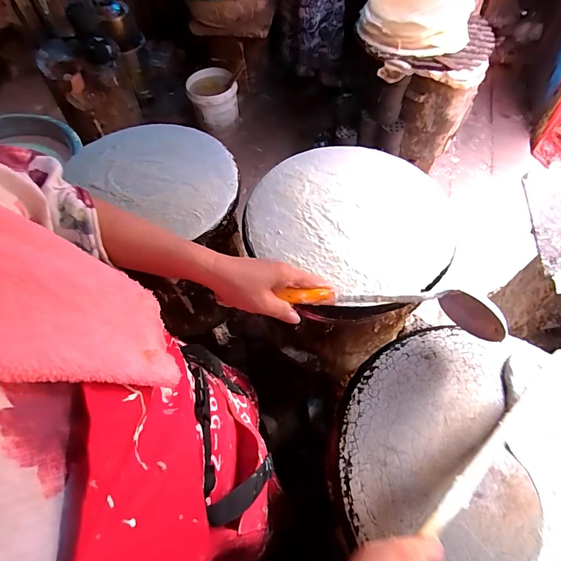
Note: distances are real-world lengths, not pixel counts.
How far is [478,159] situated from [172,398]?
2.26 metres

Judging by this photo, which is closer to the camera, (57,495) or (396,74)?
(57,495)

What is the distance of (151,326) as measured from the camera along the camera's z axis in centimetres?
27.3

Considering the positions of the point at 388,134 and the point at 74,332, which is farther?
the point at 388,134

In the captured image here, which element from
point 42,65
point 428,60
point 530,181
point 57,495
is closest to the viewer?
point 57,495

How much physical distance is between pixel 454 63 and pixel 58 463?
1653 millimetres

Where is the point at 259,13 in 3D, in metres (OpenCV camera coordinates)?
(-0.107, -1.377, 1.898)

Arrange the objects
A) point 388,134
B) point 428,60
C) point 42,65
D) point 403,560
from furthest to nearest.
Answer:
point 42,65, point 388,134, point 428,60, point 403,560

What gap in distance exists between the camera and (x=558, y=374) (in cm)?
50.5

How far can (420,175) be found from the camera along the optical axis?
0.72 m

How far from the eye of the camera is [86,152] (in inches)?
32.78

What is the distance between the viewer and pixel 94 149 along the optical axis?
83.2cm

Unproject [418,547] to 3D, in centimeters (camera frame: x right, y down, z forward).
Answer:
(13.3, 25.7, 35.5)

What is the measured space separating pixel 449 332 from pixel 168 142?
681 millimetres

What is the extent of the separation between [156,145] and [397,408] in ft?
2.32

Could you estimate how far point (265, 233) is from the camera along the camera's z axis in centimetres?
67.1

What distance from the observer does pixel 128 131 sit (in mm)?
848

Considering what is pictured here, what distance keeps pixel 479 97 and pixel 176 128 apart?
2189mm

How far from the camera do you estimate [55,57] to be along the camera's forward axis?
1859 mm

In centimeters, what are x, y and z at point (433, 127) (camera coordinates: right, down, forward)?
(67.8, -68.1, 163.7)

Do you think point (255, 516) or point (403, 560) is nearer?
point (403, 560)

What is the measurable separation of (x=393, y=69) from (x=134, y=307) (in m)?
1.46

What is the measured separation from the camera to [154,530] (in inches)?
9.28
